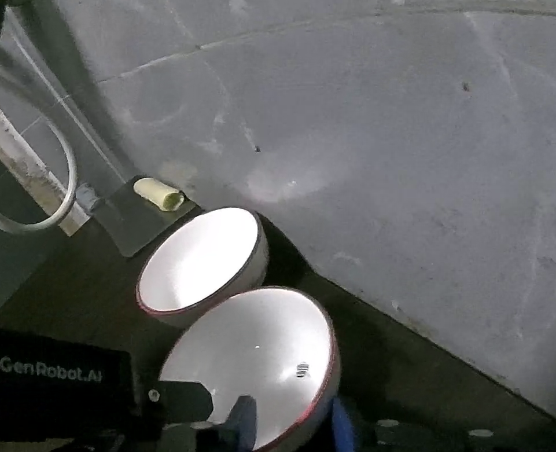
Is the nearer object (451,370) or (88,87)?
(451,370)

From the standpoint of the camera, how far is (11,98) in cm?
62.4

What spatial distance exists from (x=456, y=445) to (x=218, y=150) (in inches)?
8.18

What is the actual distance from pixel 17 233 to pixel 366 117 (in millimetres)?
640

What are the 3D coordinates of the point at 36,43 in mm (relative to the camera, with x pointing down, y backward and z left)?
(-257, -473, 318)

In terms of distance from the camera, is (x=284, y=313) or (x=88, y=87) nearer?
(x=284, y=313)

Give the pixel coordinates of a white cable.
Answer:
(73, 168)

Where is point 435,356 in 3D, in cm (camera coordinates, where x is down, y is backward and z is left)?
(5.5, -17.1, -6.8)

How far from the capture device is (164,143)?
13.16 inches

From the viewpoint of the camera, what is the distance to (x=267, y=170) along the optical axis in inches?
8.39

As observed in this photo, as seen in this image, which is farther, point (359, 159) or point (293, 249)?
point (293, 249)

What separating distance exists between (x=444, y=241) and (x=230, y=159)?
5.67 inches

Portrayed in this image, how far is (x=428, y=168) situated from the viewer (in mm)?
117

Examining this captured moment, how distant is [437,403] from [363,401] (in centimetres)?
3.4

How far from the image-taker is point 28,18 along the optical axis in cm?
39.4

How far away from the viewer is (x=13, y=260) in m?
0.992

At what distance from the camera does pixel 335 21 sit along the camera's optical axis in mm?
107

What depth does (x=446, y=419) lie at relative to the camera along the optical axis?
14.7cm
